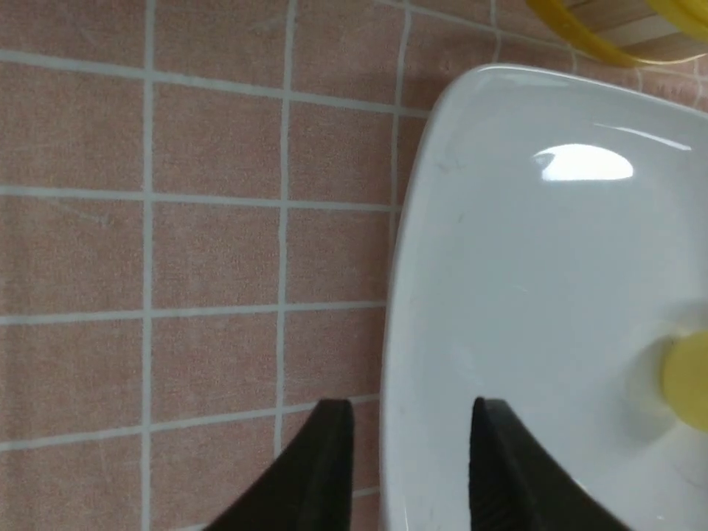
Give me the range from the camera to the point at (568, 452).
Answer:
Around 32.6 cm.
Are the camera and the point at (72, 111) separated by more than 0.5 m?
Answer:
No.
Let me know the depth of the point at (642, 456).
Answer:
The point at (642, 456) sits about 35.4 cm away.
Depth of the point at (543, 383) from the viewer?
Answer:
That's 31.3 cm.
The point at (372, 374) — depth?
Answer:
27.4 cm or so.
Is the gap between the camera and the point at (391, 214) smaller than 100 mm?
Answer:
No.
